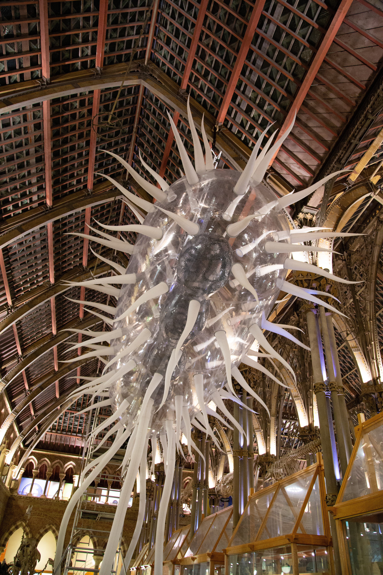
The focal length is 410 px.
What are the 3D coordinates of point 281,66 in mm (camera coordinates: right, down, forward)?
(1826, -4484, 8273)

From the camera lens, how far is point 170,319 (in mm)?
1661

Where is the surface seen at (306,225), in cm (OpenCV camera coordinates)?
(248, -134, 877)

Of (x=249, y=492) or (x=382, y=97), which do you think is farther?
(x=249, y=492)

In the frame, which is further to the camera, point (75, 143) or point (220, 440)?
point (220, 440)

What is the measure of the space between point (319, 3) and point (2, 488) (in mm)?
30253

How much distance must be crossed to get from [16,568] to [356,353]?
39.1ft

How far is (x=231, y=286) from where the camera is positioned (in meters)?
1.65

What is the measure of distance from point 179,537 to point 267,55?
1597 cm

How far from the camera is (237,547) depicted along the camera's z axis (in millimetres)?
6855

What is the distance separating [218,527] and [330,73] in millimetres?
10388

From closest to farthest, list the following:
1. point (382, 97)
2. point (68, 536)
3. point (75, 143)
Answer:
point (382, 97) < point (75, 143) < point (68, 536)

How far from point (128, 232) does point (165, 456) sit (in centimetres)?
2084

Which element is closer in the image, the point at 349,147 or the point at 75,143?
the point at 349,147

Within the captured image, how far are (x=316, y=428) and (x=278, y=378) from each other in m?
4.53

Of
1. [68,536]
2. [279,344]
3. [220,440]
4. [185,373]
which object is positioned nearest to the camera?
[185,373]

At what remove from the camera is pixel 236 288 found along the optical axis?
166 centimetres

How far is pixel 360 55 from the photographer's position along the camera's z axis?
23.3 feet

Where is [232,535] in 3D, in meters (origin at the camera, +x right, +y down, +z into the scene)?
(0.78, 4.70, 7.75)

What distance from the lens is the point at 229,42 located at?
30.0 feet

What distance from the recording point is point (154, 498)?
22.2 m

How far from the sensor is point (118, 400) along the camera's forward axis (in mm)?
1791

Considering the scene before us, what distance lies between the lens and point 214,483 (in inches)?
1113
